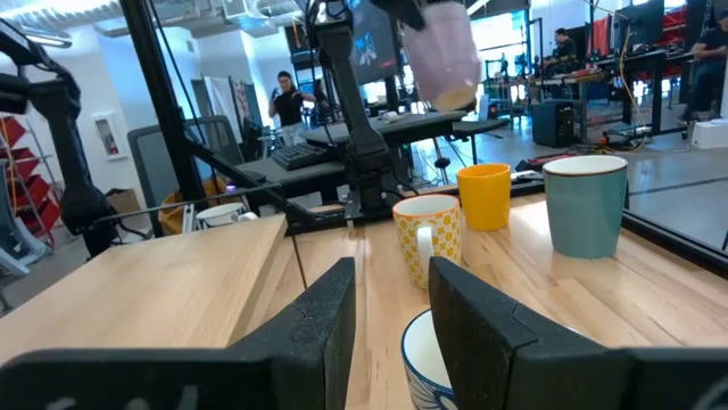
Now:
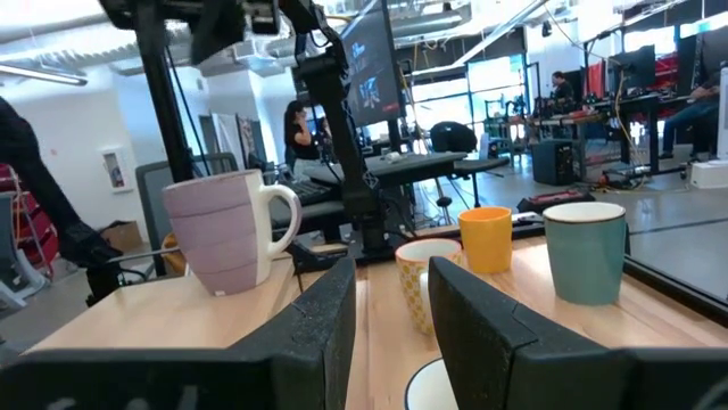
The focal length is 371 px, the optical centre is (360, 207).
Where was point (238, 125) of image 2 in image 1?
[231, 89]
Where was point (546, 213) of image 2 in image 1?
[546, 167]
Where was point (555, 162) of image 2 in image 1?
[555, 123]
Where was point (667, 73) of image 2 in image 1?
[675, 28]
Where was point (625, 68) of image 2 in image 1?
[631, 23]
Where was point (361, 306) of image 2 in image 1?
[359, 264]
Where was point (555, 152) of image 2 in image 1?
[556, 112]
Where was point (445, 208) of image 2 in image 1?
[443, 170]
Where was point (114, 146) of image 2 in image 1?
[105, 112]
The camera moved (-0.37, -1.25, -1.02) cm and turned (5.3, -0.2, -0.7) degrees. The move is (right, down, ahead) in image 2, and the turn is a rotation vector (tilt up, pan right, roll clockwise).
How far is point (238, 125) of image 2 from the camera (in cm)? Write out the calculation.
In image 1: (231, 89)
Lens distortion: small
With the camera's turn undone = (231, 89) rotated by (-5.3, 0.2, 0.7) degrees = (237, 124)
Parallax in x = 237 − 238 = -1 px, too small to triangulate
Estimated depth ≈ 506.4 cm
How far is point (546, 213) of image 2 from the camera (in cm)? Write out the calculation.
In image 1: (546, 167)
Lens distortion: small
With the camera's turn undone = (546, 167) rotated by (-5.3, 0.2, 0.7) degrees = (547, 204)
Parallax in y = 204 − 213 = -9 px, too small to triangulate
Estimated depth ≈ 49.5 cm
